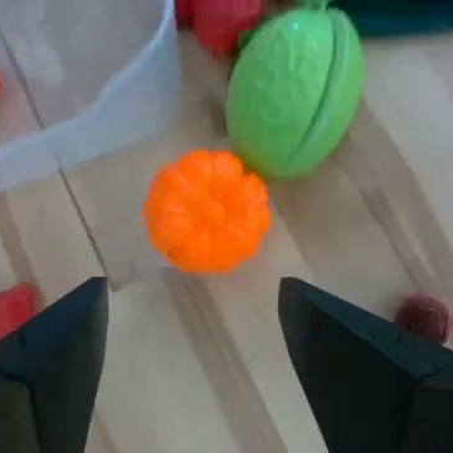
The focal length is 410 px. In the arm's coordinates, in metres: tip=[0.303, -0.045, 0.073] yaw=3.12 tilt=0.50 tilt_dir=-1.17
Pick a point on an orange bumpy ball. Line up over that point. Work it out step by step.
Orange bumpy ball: at (208, 212)
Going straight down, the gripper lands at: (229, 282)
Offset right in the picture ≈ -0.006 m
Offset up in the picture ≈ 0.028 m
Picture right, in the arm's axes = (cos(yaw), sin(yaw)) = (cos(3.12), sin(3.12)) = (-1.000, 0.022)
Picture up, in the arm's axes = (-sin(yaw), cos(yaw)) = (-0.022, -1.000)
Move = offset right × picture right + offset up × picture up = -0.006 × (-1.000, 0.022) + 0.028 × (-0.022, -1.000) = (0.005, -0.028) m
Goal = tip + move = (0.303, -0.045) + (0.005, -0.028) = (0.308, -0.073) m
Distance to move = √(0.005² + (-0.028)²) = 0.028 m
Lined up before moving (within 0.02 m)? 0.028 ≥ 0.02, so no
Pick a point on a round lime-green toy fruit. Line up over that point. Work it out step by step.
Round lime-green toy fruit: at (297, 76)
Going straight down, the gripper lands at: (229, 282)
Offset right in the picture ≈ 0.028 m
Offset up in the picture ≈ 0.077 m
Picture right, in the arm's axes = (cos(yaw), sin(yaw)) = (cos(3.12), sin(3.12)) = (-1.000, 0.022)
Picture up, in the arm's axes = (-sin(yaw), cos(yaw)) = (-0.022, -1.000)
Move = offset right × picture right + offset up × picture up = 0.028 × (-1.000, 0.022) + 0.077 × (-0.022, -1.000) = (-0.030, -0.076) m
Goal = tip + move = (0.303, -0.045) + (-0.030, -0.076) = (0.273, -0.121) m
Distance to move = √((-0.030)² + (-0.076)²) = 0.082 m
Lined up before moving (within 0.02 m)? 0.082 ≥ 0.02, so no
